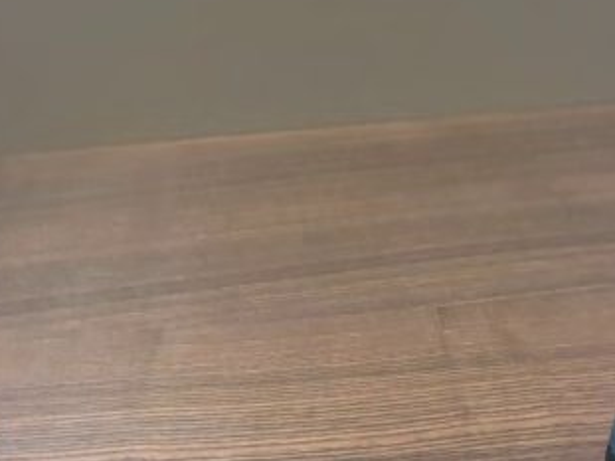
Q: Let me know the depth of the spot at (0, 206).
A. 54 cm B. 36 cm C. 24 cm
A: A
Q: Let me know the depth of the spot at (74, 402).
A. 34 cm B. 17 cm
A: A
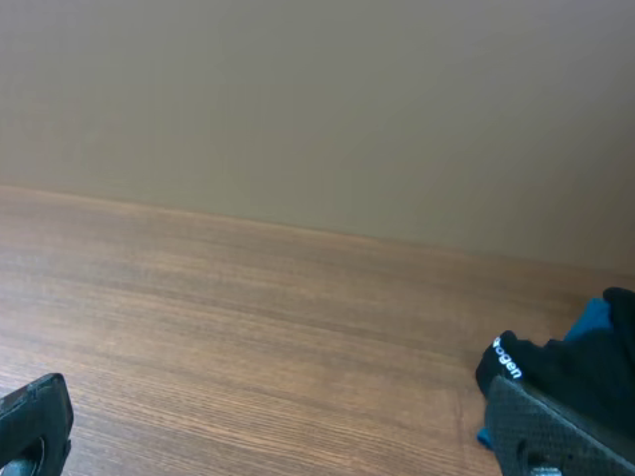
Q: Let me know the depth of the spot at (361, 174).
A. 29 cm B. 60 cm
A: B
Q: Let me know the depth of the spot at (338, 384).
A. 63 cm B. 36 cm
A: B
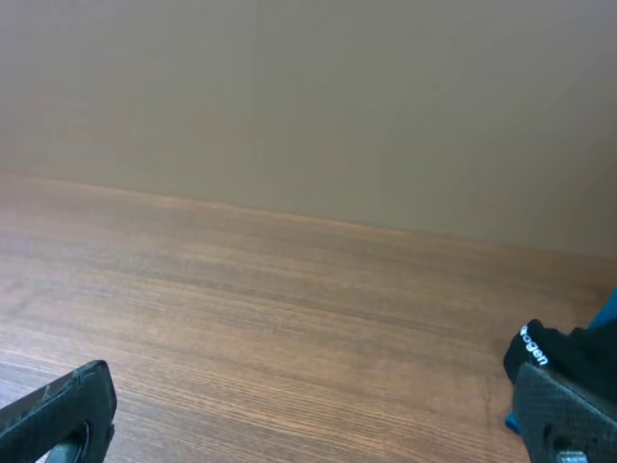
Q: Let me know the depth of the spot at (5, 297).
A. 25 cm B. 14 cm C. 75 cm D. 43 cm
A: D
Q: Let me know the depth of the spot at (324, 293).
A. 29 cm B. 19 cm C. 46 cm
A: C
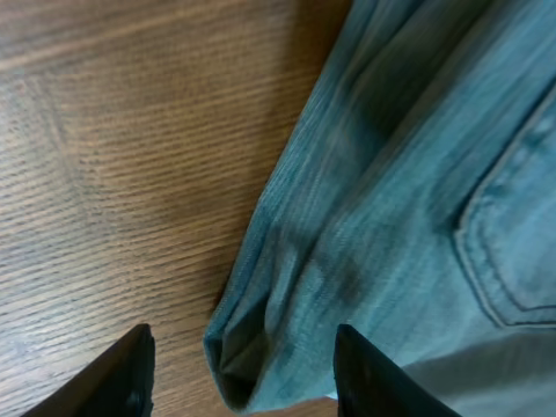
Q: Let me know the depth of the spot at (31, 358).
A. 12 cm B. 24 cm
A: A
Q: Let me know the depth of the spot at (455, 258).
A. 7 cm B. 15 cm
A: B
